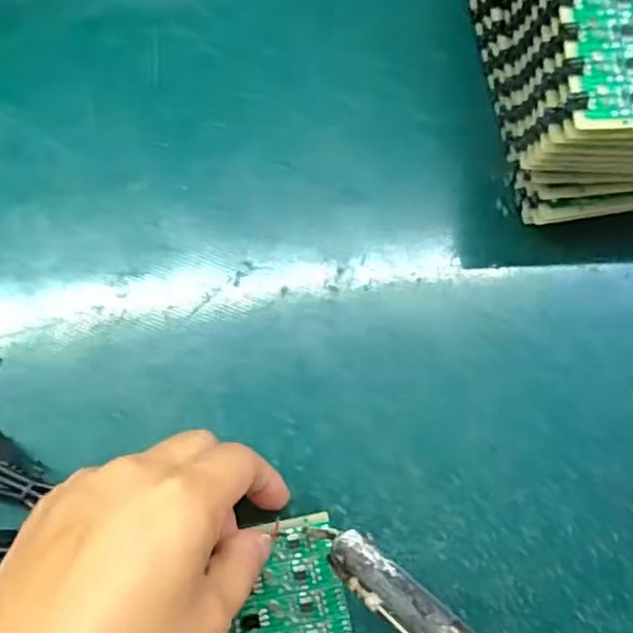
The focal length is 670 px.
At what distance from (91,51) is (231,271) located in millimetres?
116

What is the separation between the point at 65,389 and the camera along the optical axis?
286 mm

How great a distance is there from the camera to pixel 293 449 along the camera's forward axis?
0.942ft

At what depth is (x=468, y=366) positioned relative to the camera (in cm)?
30.6

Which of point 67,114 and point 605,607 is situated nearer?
point 605,607

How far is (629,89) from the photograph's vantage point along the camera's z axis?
0.27 metres

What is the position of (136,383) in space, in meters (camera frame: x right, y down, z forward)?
(-0.079, 0.032, 0.292)

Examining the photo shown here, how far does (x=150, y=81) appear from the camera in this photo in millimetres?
329

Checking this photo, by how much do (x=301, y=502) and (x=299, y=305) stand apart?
0.09 metres

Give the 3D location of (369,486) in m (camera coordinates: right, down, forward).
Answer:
(0.023, 0.076, 0.285)

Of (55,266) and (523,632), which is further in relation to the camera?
(55,266)

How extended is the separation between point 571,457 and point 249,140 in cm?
20.6

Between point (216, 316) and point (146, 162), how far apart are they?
77mm

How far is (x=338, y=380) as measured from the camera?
298 millimetres

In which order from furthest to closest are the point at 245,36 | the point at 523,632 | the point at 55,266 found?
the point at 245,36 → the point at 55,266 → the point at 523,632

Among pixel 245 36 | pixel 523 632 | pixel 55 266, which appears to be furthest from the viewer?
pixel 245 36

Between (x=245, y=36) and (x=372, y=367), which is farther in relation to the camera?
(x=245, y=36)

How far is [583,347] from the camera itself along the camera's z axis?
0.31 m

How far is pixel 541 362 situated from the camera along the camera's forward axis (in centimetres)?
31.0

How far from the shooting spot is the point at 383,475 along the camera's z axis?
0.29 metres

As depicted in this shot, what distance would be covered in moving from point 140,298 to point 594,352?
20.7 cm

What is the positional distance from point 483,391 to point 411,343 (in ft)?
0.13

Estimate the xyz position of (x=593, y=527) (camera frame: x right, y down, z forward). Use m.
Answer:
(0.123, 0.096, 0.288)
